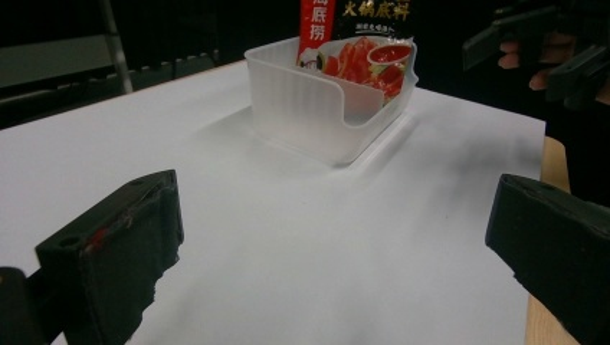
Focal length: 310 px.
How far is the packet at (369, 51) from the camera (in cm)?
38.8
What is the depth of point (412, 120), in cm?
45.0
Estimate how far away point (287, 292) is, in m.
0.209
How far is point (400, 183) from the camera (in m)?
0.321
